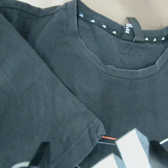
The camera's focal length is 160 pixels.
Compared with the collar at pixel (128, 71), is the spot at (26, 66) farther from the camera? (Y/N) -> N
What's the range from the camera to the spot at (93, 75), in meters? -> 0.263
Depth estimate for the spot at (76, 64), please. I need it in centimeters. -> 26.2
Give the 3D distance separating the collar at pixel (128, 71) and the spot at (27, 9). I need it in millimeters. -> 202
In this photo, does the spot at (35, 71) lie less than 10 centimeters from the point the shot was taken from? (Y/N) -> N
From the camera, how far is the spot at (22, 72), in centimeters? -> 23.5
